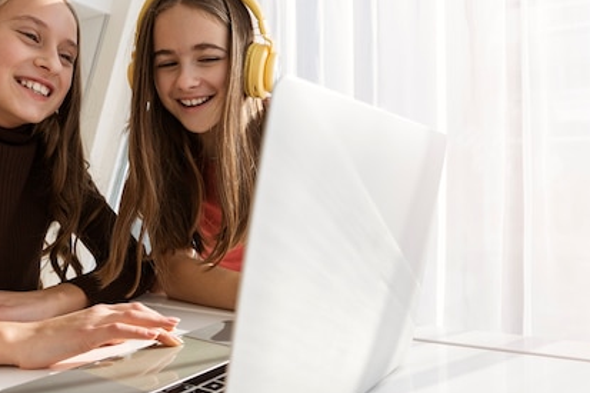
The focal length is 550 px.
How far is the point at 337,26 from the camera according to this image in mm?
1441

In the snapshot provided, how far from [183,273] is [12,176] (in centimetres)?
39

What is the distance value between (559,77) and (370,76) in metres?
0.42

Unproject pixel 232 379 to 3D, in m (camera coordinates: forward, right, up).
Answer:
(0.28, -0.03, -0.09)

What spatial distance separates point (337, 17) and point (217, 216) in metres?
0.63

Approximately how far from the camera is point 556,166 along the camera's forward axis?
1216 mm

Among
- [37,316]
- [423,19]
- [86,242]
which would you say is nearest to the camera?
[37,316]

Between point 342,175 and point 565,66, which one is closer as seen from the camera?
point 342,175

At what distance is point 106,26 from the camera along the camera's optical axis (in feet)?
5.95

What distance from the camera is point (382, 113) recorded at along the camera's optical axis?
41 cm

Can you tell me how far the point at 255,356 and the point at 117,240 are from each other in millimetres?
734

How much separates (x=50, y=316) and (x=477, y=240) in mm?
924

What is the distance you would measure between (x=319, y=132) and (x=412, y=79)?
110 centimetres

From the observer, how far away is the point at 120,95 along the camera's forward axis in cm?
187

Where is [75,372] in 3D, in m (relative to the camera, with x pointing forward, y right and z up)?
(0.50, -0.20, -0.16)

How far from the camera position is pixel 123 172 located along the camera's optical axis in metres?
1.97

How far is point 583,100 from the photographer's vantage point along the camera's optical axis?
3.90 feet

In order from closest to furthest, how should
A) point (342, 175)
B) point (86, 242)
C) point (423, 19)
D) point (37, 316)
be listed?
point (342, 175) → point (37, 316) → point (86, 242) → point (423, 19)

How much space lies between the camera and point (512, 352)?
0.66 meters

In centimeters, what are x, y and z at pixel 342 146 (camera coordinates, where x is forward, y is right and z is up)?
(34, 3, 3)

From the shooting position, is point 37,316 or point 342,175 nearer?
point 342,175

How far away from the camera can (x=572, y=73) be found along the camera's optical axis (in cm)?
119

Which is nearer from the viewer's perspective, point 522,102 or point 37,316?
point 37,316
